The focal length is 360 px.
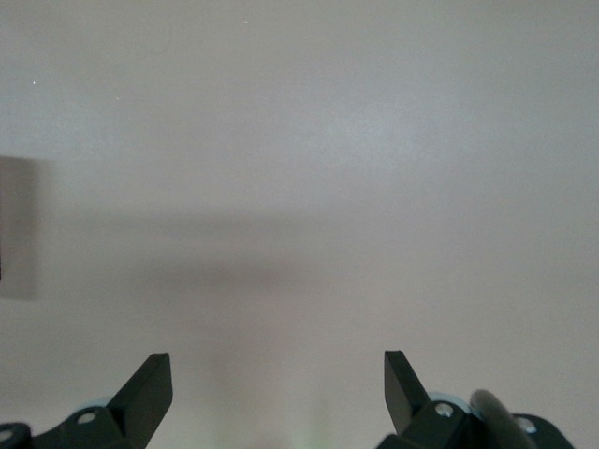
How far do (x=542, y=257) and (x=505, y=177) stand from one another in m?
0.154

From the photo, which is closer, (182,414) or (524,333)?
(524,333)

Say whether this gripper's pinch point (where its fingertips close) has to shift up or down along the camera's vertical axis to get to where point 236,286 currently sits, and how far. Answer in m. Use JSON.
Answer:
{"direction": "down", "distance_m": 0.047}

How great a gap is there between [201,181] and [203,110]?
115mm

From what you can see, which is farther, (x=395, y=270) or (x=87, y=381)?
(x=87, y=381)

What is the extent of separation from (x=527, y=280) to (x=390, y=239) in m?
0.248

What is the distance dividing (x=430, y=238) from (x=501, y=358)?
259 millimetres

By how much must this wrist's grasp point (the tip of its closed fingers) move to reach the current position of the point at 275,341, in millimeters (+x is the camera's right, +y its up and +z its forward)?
(-36, -149, 487)

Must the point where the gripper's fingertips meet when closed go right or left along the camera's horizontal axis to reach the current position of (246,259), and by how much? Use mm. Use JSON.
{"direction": "left", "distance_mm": 85}

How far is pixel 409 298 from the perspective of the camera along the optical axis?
24.82 inches

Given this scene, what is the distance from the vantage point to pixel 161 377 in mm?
139

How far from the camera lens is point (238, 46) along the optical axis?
577 millimetres

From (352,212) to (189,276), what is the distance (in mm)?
305

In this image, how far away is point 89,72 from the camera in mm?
590

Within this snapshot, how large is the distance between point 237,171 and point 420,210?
0.314m

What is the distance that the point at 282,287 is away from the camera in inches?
24.99

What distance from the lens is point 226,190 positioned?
0.612 m

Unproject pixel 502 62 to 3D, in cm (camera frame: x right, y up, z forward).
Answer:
(31.7, 25.9, 56.7)

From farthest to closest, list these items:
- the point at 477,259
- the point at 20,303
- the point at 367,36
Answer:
the point at 20,303
the point at 477,259
the point at 367,36

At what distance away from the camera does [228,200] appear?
61.5cm

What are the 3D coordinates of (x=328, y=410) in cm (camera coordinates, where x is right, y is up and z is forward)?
(4.9, -34.2, 66.8)

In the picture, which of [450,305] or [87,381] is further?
[87,381]

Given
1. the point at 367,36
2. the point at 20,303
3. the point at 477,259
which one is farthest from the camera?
the point at 20,303

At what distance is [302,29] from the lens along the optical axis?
570 millimetres

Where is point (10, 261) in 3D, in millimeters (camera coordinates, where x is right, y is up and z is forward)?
(-523, -64, 644)

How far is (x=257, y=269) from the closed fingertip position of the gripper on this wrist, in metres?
0.473

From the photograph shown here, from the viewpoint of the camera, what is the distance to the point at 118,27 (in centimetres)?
57.8
